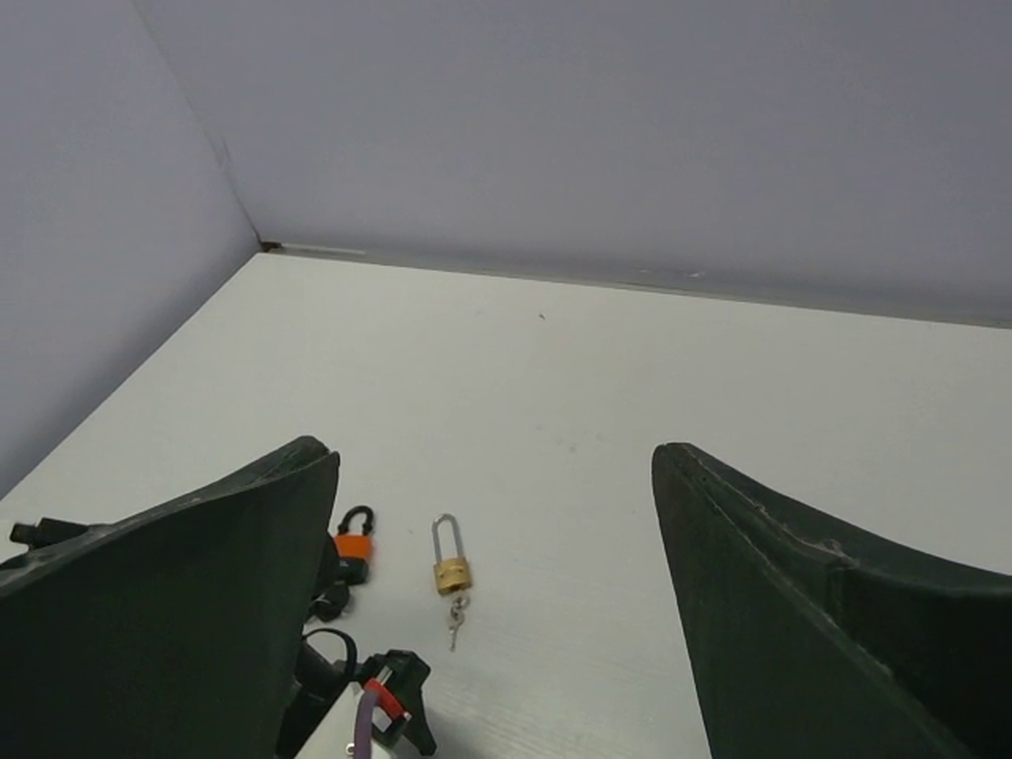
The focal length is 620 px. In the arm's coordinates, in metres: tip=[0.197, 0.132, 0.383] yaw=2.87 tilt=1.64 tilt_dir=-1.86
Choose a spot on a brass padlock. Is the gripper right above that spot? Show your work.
Brass padlock: at (451, 570)
Spot straight below the gripper: below the image
Offset right in the image ≈ -0.107 m
Offset up in the image ≈ 0.167 m
Image right, in the arm's axes = (cos(yaw), sin(yaw)) = (cos(2.87), sin(2.87)) = (-0.963, 0.268)
Image up, in the arm's axes = (-sin(yaw), cos(yaw)) = (-0.268, -0.963)
Move = offset right × image right + offset up × image up = -0.107 × (-0.963, 0.268) + 0.167 × (-0.268, -0.963) = (0.058, -0.189) m
New position = tip + move = (0.197, 0.132) + (0.058, -0.189) = (0.255, -0.057) m
Distance to move = √(0.058² + (-0.189)²) = 0.198 m
Lined up (within 0.02 m)? 0.198 ≥ 0.02, so no
